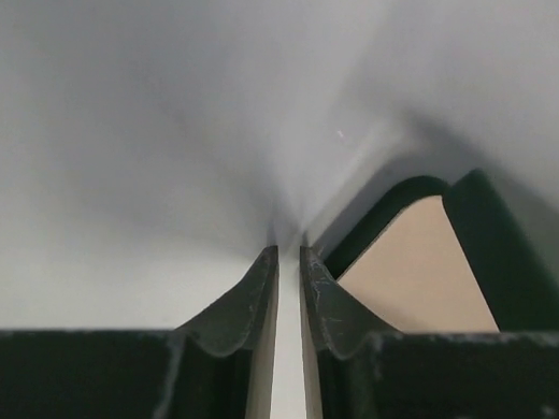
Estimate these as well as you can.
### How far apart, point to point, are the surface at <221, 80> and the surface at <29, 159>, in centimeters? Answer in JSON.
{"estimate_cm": 6.2}

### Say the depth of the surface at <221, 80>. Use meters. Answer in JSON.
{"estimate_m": 0.117}

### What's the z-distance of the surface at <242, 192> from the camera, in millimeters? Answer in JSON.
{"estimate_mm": 137}

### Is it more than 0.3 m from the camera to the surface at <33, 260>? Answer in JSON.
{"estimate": false}

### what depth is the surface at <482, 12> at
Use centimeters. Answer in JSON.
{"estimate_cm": 11.4}

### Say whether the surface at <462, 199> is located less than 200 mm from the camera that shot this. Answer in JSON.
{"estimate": true}

